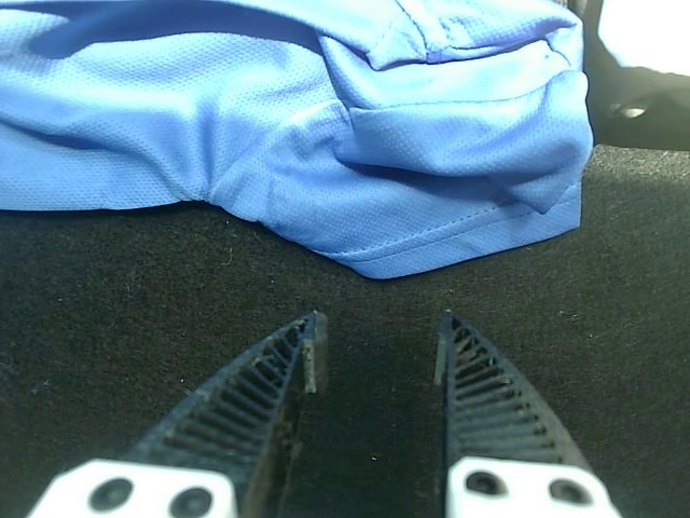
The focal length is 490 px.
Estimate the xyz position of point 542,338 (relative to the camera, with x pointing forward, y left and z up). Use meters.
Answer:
(0.206, -0.084, -0.036)

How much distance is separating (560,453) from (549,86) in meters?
0.117

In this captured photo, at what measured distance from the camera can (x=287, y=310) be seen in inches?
8.01

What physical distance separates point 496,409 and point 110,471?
69 mm

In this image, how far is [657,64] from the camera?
0.154 meters

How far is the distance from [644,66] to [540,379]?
5.00 inches

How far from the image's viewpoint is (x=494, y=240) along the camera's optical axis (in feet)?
0.629

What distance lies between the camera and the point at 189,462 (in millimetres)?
82

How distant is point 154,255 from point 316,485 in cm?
12.6

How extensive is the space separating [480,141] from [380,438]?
135 millimetres

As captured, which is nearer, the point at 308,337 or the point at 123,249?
the point at 308,337

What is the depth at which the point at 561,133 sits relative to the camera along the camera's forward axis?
150mm

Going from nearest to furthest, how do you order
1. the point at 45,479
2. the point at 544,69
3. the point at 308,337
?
the point at 308,337 → the point at 544,69 → the point at 45,479

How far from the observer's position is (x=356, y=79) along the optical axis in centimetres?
16.7

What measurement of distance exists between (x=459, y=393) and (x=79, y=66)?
6.65 inches

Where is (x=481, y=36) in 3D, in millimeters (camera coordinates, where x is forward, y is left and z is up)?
(168, -48, 74)

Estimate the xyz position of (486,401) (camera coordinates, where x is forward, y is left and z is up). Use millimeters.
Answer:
(98, -29, -30)

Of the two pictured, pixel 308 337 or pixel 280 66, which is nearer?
pixel 308 337

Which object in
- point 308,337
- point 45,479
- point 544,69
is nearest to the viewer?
point 308,337

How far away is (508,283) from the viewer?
7.84 inches

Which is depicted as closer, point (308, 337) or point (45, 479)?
point (308, 337)

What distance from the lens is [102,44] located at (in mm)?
173

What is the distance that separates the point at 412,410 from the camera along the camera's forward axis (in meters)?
0.215
